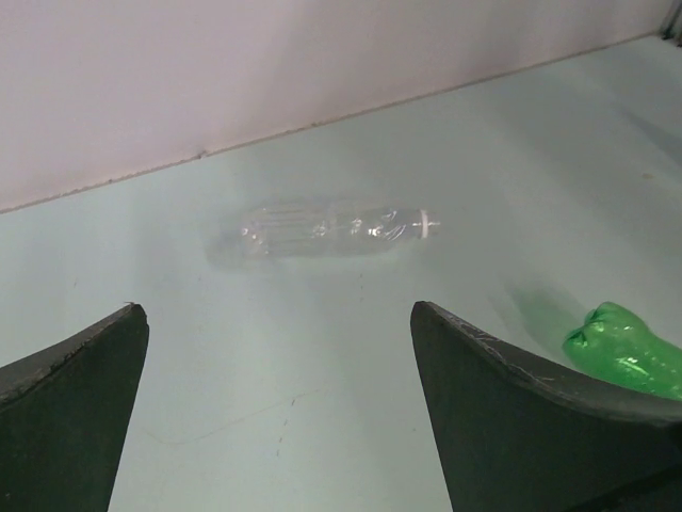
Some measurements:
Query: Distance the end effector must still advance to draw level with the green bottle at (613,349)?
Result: Approx. 3.4 inches.
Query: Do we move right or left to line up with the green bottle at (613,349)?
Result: Right.
